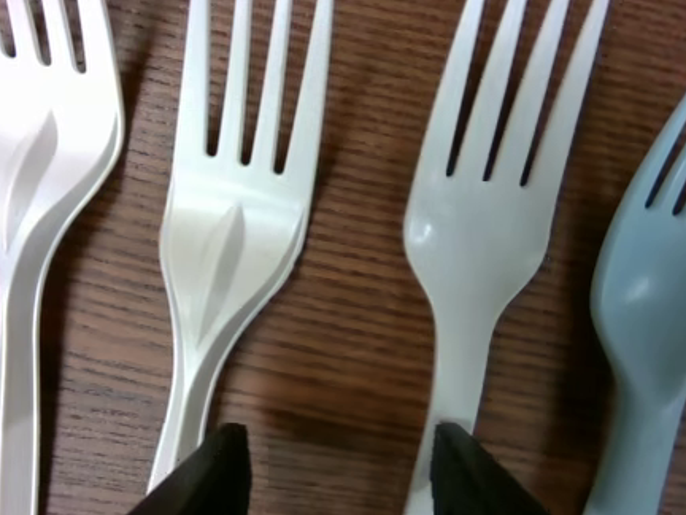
depth from camera for the blue fork located at (670, 296)
Use centimetres.
Answer:
The camera is 9.4 cm from the blue fork located at (670, 296).
Is the spot at pixel (32, 477) less than 7 cm away from where the picture was taken? (Y/N)
Answer:
N
camera to the spot at pixel (100, 123) distance pls
Use centimetres.
Answer:
It's 9.5 cm away.
What's the camera's distance to the spot at pixel (129, 112) (centimetres)?
Answer:
The camera is 9.7 cm from the spot at pixel (129, 112).
What distance is there between the spot at pixel (175, 215) and the blue fork located at (670, 296) (centimetres)?
Answer:
Close to 9.3 cm.
What's the straight distance from the spot at pixel (272, 245) over to the spot at pixel (32, 477) (centimetres)?
Answer:
Close to 7.4 cm.
Quick check: how far is the spot at pixel (256, 442) from the spot at pixel (442, 37) (centimetres)?
Answer:
~8.8 cm
Give the depth of the spot at pixel (175, 215) relative to the camera. Use centimetres.
Answer:
Roughly 9.8 cm from the viewpoint.
